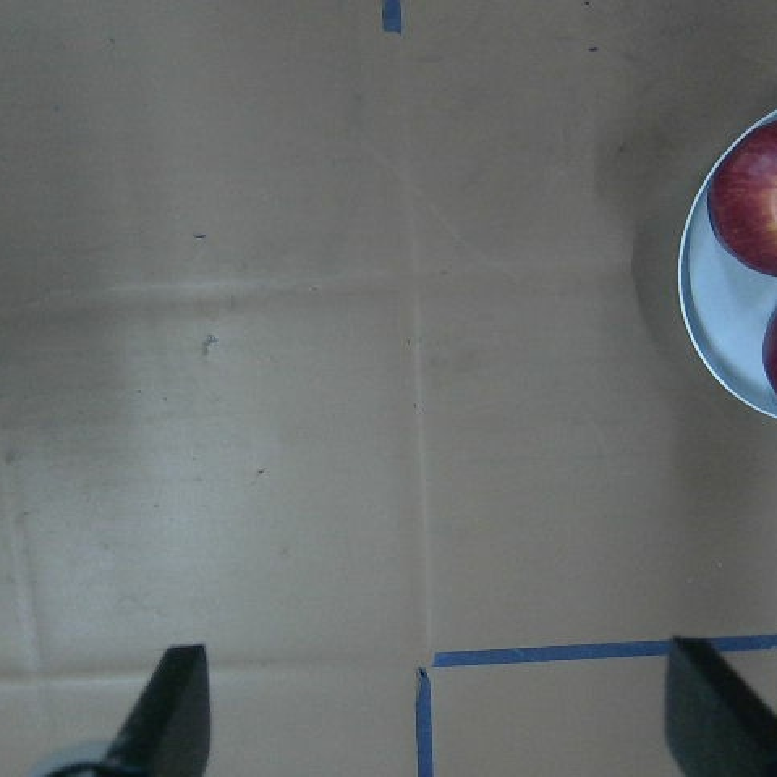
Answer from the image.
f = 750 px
**Forward distance along the gripper's axis, fingertips to the plate at 722,308 in centimeters? A rough figure will do.**
about 28 cm

**Work out how far left or right the plate at 722,308 is from the claw. Answer in centimeters. A rough figure will do.**
19 cm to the right

